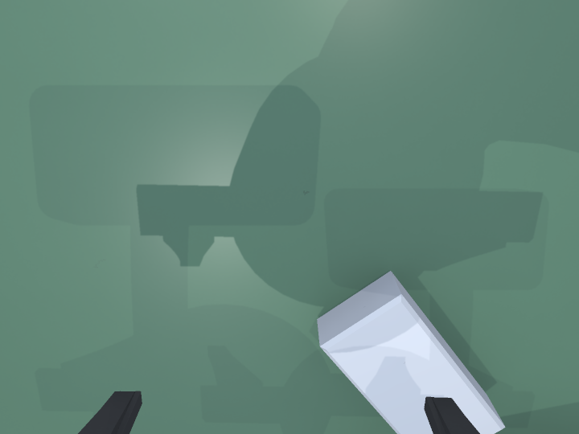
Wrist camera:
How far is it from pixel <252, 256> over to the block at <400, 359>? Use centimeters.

Best guess: 6.2 centimeters.

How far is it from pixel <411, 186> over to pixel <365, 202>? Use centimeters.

Best guess: 1.6 centimeters.

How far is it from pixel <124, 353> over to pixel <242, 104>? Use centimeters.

Best guess: 10.7 centimeters.

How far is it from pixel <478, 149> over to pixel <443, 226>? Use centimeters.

Best guess: 2.9 centimeters.

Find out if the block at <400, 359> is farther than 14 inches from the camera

no

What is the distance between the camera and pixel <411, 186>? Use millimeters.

About 159 millimeters.

